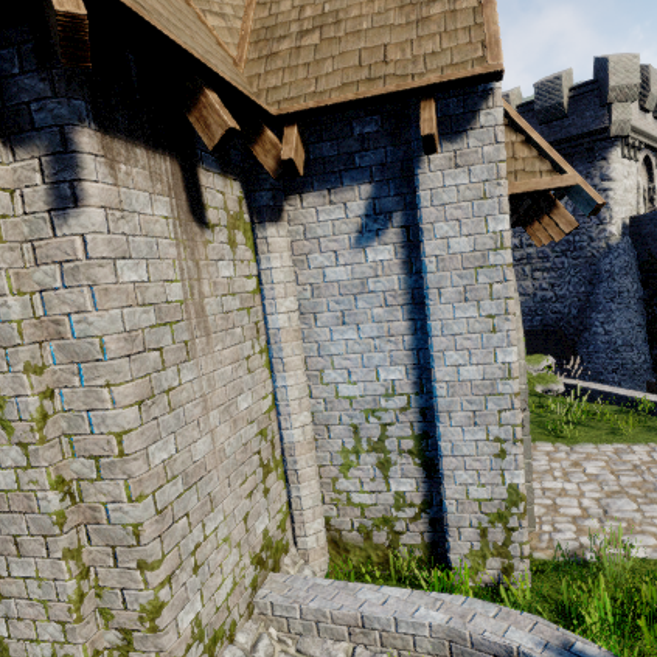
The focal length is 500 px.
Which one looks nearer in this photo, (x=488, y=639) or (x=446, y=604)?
(x=488, y=639)

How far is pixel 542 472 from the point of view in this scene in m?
9.13

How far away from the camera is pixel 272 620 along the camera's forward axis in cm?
540

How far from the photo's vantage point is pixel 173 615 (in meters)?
4.11

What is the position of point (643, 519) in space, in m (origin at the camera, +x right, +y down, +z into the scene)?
(4.74, 2.87, 7.12)

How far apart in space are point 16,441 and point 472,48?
18.4 ft

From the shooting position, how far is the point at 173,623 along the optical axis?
4101mm

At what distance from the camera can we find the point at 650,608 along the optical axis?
5196 mm

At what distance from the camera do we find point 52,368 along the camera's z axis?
3.92 m

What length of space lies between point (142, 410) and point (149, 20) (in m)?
2.81

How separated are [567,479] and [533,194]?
5539 mm

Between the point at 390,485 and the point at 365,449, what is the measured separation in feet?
1.89

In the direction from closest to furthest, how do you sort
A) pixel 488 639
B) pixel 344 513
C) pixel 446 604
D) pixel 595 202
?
pixel 488 639 < pixel 446 604 < pixel 595 202 < pixel 344 513

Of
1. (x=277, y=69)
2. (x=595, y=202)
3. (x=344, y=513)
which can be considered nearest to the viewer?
(x=595, y=202)

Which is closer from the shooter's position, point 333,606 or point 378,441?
point 333,606

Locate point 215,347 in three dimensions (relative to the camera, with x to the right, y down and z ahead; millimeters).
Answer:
(-1157, 204, 5173)

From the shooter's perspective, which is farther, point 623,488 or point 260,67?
point 623,488

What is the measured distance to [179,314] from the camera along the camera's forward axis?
462cm

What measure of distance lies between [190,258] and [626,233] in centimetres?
2448

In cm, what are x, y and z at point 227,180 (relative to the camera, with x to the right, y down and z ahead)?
(-113, -166, 578)

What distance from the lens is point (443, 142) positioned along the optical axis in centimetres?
556

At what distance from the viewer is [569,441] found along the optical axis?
10.5 metres

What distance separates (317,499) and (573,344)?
2200 centimetres
